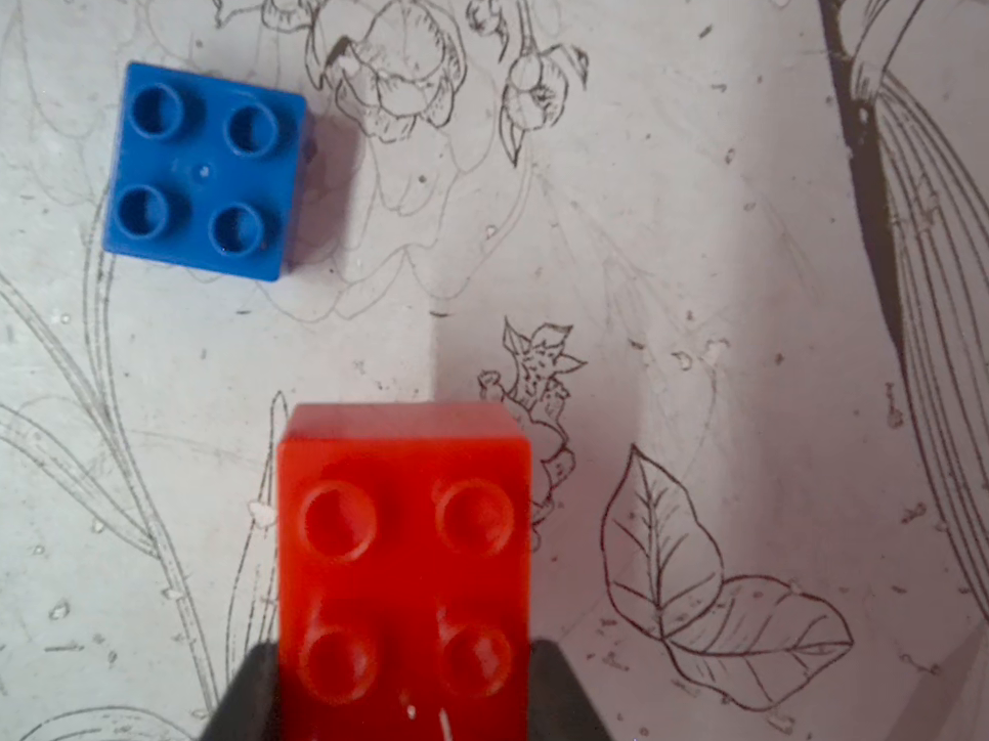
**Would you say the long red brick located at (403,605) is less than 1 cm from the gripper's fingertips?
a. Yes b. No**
b

